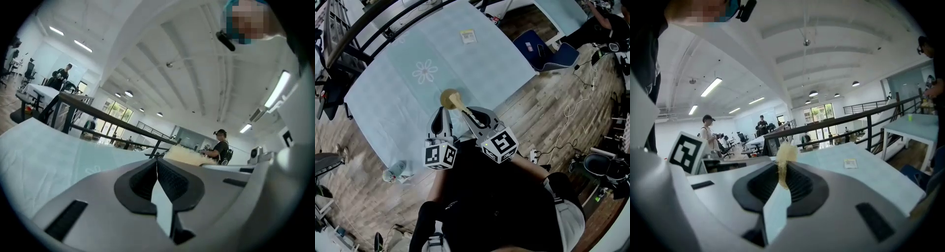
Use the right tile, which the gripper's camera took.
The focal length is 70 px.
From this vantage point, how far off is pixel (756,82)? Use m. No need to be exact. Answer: about 3.5 meters
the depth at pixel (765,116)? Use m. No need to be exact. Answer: about 5.3 meters
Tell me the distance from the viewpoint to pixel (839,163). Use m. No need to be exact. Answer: about 0.4 meters
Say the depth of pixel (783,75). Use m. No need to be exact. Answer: about 3.7 meters
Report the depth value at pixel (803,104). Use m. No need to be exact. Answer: about 6.2 meters
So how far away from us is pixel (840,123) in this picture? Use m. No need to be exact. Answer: about 0.8 meters
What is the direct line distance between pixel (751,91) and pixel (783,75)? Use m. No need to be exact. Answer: about 2.2 meters
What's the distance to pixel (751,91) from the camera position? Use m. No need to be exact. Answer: about 4.3 meters
